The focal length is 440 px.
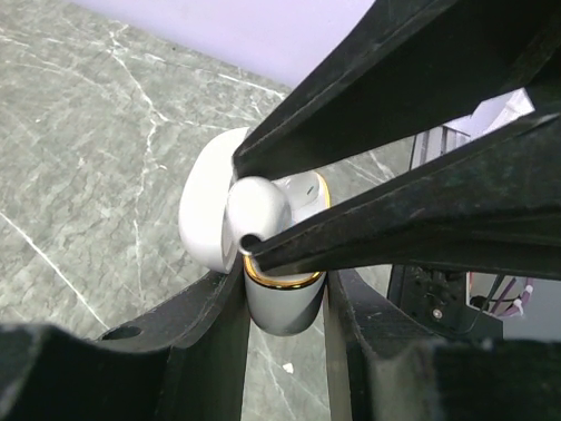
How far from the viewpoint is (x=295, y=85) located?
2.361 ft

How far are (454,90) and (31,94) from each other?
571 mm

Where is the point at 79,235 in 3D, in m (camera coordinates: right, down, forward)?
(-0.187, 0.023, 0.418)

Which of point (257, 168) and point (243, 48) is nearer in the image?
point (257, 168)

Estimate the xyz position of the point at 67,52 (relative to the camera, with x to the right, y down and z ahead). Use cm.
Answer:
(-29.3, -21.7, 61.0)

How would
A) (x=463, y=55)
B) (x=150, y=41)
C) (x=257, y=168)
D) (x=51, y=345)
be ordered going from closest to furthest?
(x=51, y=345)
(x=463, y=55)
(x=257, y=168)
(x=150, y=41)

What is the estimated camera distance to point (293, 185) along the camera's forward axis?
129 millimetres

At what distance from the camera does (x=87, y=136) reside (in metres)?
0.510

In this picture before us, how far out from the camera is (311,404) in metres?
0.355

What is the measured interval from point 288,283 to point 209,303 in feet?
0.071

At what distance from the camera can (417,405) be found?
0.141ft

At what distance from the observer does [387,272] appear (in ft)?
1.529

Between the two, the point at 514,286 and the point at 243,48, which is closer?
the point at 514,286

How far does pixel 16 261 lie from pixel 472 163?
1.369ft

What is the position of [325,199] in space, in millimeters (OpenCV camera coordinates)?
(14, -3, 131)

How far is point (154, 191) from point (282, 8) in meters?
0.358

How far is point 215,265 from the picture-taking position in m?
0.106

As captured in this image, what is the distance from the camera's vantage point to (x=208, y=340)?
78 mm

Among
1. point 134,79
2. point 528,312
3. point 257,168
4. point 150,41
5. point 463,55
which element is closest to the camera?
point 463,55

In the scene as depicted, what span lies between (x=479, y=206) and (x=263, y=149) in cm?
4.9

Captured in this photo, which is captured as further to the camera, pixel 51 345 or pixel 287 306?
pixel 287 306

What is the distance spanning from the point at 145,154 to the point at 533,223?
0.488m

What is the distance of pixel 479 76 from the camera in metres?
0.088
